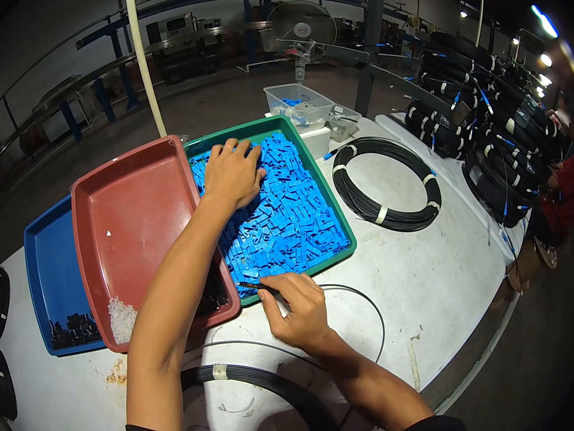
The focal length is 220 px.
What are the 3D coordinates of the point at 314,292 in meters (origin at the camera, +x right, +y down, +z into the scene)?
(0.036, 0.097, 0.267)

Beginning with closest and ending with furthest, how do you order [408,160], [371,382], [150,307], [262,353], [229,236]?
[150,307]
[371,382]
[262,353]
[229,236]
[408,160]

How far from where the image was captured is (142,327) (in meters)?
0.17

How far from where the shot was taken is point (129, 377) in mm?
138

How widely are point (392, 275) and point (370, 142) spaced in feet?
1.21

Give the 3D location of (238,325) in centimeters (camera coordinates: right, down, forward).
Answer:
(-7.7, 18.0, 32.4)

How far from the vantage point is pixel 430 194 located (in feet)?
1.60

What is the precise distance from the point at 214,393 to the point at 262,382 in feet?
0.28

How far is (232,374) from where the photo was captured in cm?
24.6

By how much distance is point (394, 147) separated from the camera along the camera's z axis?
1.843 feet

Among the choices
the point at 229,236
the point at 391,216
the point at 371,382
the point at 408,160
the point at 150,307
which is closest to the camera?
the point at 150,307

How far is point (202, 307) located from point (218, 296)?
0.03 meters

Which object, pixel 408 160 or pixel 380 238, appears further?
pixel 408 160

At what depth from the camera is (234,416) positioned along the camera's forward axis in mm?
225

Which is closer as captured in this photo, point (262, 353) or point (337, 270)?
point (262, 353)

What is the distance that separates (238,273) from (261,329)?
10.2 cm

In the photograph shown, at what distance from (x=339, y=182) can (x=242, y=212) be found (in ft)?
0.76

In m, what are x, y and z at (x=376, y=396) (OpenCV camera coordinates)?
(0.126, 0.239, 0.203)

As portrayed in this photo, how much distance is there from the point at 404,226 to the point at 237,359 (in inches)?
16.04

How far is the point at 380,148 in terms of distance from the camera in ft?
1.85

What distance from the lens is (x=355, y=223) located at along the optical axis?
0.46m

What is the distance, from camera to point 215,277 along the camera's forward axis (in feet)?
1.12

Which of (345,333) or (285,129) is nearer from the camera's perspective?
(345,333)
